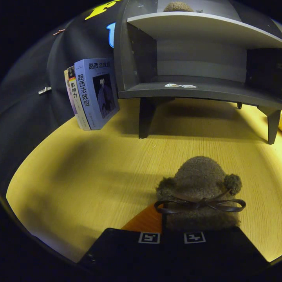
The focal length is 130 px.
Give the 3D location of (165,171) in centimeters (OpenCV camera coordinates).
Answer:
(3.8, 5.6, 19.8)

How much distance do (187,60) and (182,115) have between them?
24.5 centimetres

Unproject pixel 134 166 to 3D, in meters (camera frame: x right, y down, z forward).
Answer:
(-0.012, 0.049, 0.219)

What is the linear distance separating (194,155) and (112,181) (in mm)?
153

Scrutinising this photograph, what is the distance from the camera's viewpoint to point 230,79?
33.6 centimetres

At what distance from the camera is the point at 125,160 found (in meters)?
0.236

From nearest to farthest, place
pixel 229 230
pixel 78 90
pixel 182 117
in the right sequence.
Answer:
pixel 229 230
pixel 78 90
pixel 182 117

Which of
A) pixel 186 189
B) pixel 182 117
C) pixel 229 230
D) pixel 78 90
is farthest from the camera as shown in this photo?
pixel 182 117

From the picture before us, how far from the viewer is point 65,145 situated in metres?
0.322

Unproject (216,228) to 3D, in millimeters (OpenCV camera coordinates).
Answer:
(49, 74, 59)

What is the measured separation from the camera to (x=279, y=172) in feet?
0.410

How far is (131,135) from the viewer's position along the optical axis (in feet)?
1.018

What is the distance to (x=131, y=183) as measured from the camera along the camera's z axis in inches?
7.39

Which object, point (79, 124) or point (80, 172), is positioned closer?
point (80, 172)

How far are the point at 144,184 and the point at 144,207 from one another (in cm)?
4.2

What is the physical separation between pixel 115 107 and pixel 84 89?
17.3 cm

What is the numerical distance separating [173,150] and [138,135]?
9.9cm

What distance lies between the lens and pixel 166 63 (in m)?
0.388

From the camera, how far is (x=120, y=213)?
0.145m

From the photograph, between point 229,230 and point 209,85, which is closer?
point 229,230

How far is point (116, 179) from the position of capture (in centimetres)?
20.0

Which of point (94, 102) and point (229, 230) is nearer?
point (229, 230)

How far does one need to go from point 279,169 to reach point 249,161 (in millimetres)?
78
